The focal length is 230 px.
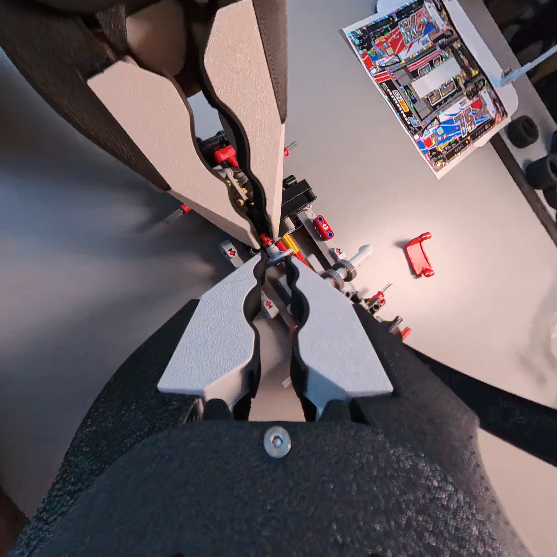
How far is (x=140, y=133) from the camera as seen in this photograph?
0.296ft

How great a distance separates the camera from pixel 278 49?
0.09m

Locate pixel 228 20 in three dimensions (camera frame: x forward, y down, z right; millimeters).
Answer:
(84, -92, -18)

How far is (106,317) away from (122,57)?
0.488ft

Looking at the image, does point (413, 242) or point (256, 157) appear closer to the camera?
point (256, 157)

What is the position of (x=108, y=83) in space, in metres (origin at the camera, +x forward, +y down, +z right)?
(0.080, -0.067, -0.058)

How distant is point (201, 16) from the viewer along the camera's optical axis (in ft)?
0.28

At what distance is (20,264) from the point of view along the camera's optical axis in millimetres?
154

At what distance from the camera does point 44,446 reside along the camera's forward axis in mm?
145

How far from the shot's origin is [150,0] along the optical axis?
7.9 cm

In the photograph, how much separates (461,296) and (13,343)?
395mm

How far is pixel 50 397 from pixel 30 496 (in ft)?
0.18

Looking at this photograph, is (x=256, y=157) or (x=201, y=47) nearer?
(x=201, y=47)

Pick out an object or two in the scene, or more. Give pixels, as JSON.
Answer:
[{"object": "steering wheel", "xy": [278, 252]}]

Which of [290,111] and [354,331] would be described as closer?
[354,331]

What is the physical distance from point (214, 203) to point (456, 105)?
37.0cm

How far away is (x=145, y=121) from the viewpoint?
0.09 meters

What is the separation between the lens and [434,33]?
11.82 inches
